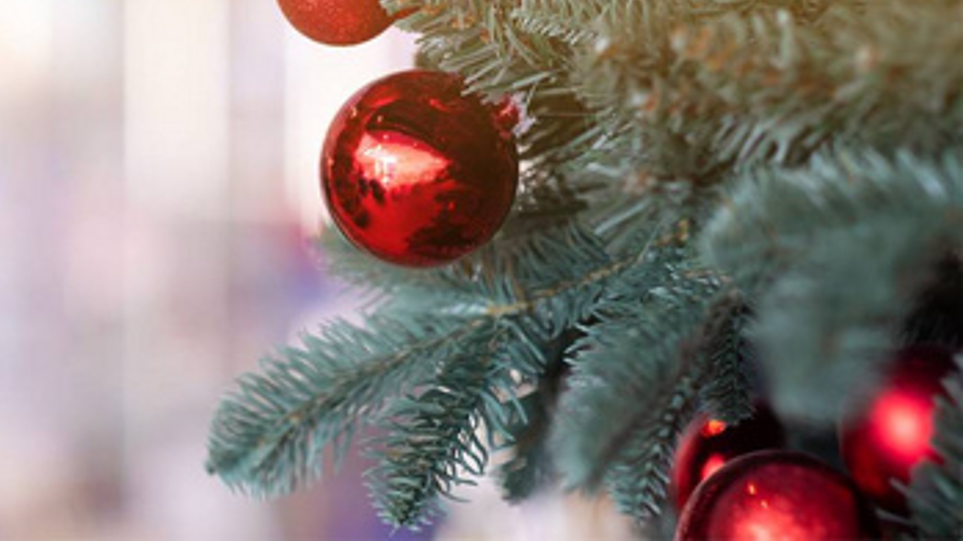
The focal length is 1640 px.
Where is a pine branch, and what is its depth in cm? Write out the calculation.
Pixel: (321, 398)
Edges: (211, 470), (484, 321)
Span in pixels = sqrt((484 - 211)^2 + (470 - 321)^2) = 311 px
Physical span ≈ 9.5 cm
Distance from the camera = focal length * physical span / span in pixels = 1640 * 9.5 / 311 = 50.1 cm
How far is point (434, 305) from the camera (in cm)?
53.9
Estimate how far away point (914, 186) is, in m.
0.368
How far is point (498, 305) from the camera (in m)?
0.522
